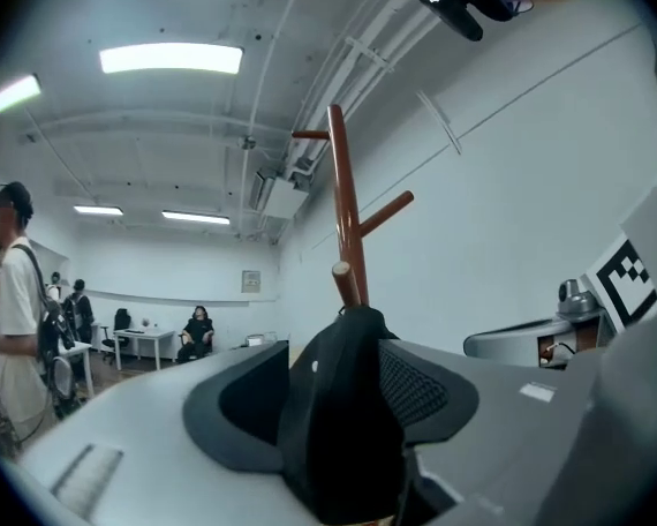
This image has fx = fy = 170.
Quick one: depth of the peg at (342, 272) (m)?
0.14 m
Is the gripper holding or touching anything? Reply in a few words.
Nothing that can be seen
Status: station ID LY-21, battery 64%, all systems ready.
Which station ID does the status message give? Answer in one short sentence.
The station ID is LY-21.
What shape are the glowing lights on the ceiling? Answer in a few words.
Long rectangles
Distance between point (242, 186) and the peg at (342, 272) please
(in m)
2.63 m
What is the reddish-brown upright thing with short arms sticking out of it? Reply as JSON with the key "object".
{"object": "wooden rack with pegs"}
